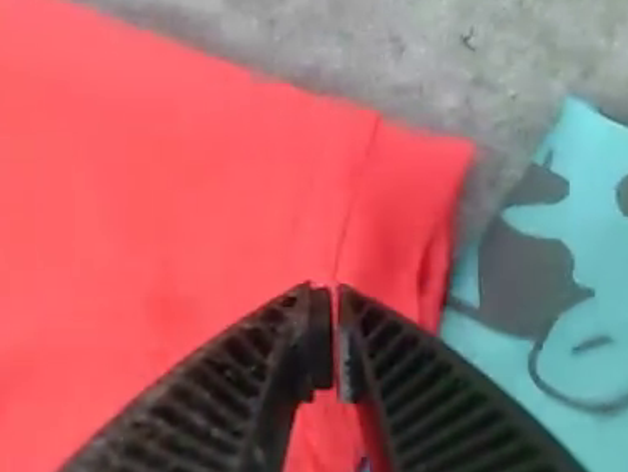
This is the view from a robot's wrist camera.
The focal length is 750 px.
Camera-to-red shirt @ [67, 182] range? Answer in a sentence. In camera coordinates, the red shirt @ [67, 182] has a depth of 0.150 metres.
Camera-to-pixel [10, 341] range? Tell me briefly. In camera coordinates, pixel [10, 341] has a depth of 0.154 metres.
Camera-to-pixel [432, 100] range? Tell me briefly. In camera coordinates, pixel [432, 100] has a depth of 0.149 metres.
